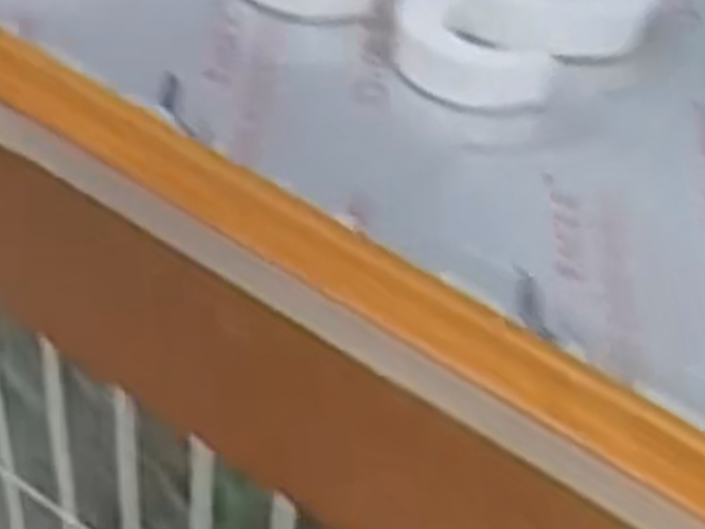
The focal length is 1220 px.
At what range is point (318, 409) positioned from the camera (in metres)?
0.469

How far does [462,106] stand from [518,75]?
1.26 inches

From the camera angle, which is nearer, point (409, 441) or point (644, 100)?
point (409, 441)

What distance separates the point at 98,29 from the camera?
0.662 meters

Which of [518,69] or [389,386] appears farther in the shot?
[518,69]

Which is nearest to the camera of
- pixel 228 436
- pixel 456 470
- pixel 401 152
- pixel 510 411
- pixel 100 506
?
pixel 510 411

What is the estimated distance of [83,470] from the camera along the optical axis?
66.7cm

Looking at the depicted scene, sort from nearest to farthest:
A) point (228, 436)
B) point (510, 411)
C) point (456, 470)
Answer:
point (510, 411) → point (456, 470) → point (228, 436)

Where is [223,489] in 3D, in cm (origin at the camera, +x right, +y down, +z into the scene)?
(-6.1, 10.6, 59.1)

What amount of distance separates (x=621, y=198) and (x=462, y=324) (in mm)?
203

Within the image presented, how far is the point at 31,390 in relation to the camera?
2.128 feet

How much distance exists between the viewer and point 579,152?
588 millimetres

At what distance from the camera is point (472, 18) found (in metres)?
0.598

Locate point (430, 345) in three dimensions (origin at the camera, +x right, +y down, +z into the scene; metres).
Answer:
(0.025, 0.026, 0.397)

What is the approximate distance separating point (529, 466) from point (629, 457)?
3.5 centimetres

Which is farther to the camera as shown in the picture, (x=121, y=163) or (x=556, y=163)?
(x=556, y=163)

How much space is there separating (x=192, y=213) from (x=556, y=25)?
0.269 meters

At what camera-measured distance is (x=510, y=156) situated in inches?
22.88

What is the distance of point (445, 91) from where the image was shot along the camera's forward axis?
595mm

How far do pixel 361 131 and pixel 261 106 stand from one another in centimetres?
5.5

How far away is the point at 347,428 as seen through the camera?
465 millimetres

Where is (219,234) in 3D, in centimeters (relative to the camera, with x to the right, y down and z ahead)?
(-4.6, -1.1, 42.5)

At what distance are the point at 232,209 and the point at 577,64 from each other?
265 millimetres
